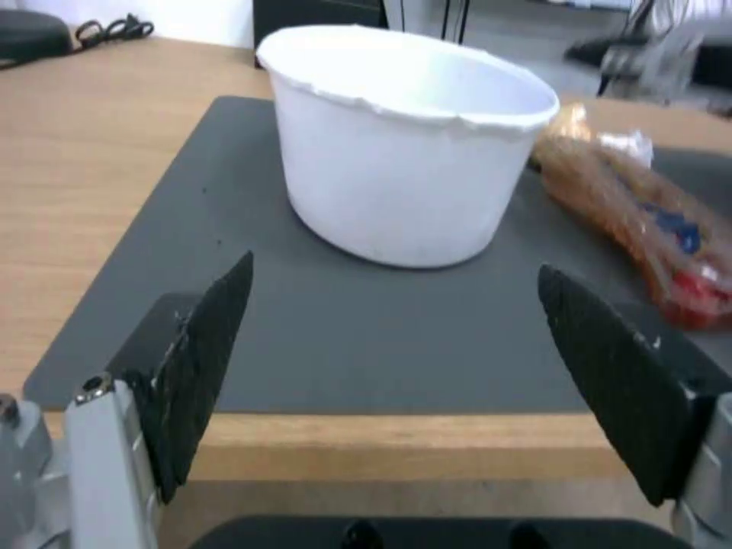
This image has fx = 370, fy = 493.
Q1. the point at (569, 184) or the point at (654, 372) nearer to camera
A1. the point at (654, 372)

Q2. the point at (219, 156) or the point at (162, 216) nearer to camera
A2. the point at (162, 216)

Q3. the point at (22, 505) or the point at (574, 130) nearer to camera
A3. the point at (22, 505)

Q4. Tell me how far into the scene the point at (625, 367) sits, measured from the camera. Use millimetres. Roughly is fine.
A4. 86 millimeters

